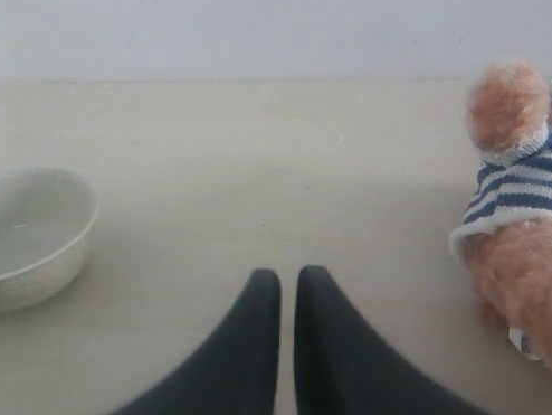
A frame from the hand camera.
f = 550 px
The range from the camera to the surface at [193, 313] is 373 mm.
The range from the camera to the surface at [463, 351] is 330 mm.
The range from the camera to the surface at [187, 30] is 651 mm.
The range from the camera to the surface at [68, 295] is 395 mm.
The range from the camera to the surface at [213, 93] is 667 mm.
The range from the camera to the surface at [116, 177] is 522 mm.
